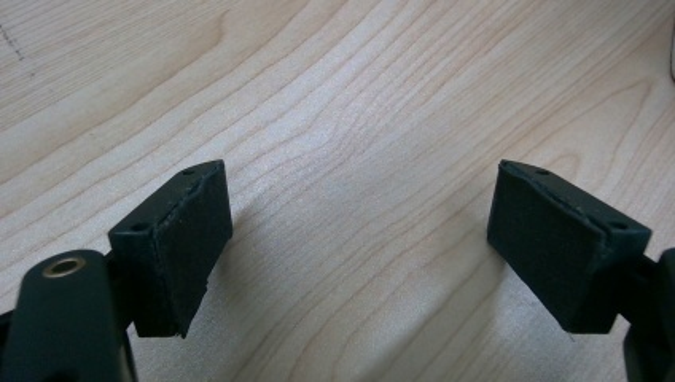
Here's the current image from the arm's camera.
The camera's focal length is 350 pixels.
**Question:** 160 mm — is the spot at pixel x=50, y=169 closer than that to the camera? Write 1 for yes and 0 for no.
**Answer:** 1

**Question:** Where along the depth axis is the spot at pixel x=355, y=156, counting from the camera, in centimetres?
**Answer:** 11.2 cm

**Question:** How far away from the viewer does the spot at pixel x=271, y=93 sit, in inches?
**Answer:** 4.8 in

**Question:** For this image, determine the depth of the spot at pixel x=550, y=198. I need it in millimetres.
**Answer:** 70 mm

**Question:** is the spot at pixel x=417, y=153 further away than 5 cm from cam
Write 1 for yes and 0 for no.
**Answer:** 1

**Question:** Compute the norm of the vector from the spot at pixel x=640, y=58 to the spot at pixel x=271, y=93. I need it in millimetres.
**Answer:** 141 mm

